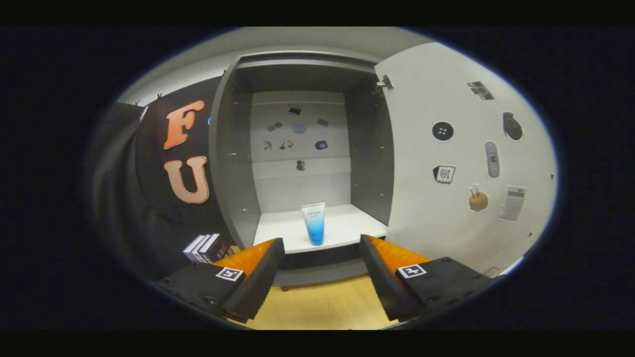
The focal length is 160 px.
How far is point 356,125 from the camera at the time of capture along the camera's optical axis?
537 mm

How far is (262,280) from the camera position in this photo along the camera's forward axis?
8.3 centimetres

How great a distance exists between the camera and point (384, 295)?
71 mm

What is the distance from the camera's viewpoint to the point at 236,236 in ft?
0.875

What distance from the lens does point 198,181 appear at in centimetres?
64.2

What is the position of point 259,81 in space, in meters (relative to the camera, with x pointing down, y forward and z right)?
(-0.390, 0.400, -0.202)

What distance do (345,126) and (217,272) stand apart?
2.163 feet

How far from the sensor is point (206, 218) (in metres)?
0.690

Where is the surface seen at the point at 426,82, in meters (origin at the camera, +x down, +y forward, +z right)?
(-0.216, 0.190, 0.194)

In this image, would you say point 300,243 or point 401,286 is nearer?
point 401,286

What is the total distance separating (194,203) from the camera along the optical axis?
25.87 inches

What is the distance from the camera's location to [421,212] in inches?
11.25

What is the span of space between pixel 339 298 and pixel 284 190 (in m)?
0.496

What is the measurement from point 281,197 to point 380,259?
0.530 meters

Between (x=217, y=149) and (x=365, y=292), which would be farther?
(x=365, y=292)

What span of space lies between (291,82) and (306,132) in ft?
0.744

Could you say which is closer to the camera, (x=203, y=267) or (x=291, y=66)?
(x=203, y=267)

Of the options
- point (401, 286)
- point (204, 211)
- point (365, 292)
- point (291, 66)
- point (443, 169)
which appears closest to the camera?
point (401, 286)

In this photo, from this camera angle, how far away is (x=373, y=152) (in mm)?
457

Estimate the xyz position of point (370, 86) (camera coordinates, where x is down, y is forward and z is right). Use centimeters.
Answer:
(-34.0, 38.4, 14.8)

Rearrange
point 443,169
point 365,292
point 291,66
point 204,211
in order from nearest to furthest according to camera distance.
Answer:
point 443,169, point 291,66, point 365,292, point 204,211

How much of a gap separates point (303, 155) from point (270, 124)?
184 millimetres

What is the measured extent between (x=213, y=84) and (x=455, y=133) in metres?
1.098
